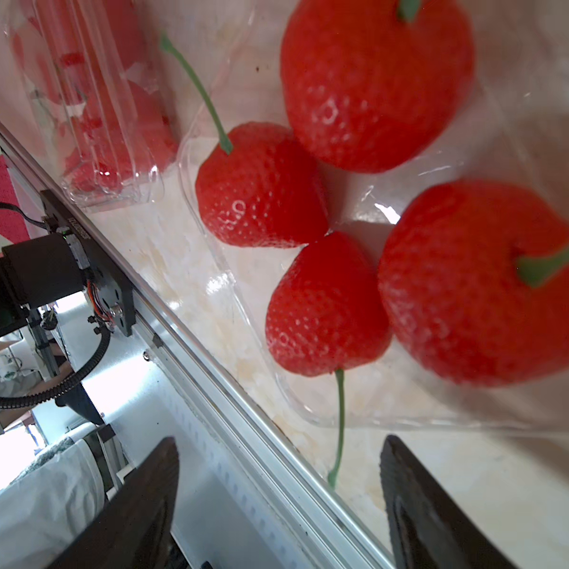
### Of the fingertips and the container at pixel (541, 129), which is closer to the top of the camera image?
the container at pixel (541, 129)

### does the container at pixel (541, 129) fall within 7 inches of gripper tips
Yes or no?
yes

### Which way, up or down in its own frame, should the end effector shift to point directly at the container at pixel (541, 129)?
up

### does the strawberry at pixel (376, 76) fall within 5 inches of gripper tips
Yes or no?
yes

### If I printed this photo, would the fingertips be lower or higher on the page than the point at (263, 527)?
higher

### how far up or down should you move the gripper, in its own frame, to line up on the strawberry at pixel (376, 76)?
up by 3.7 inches

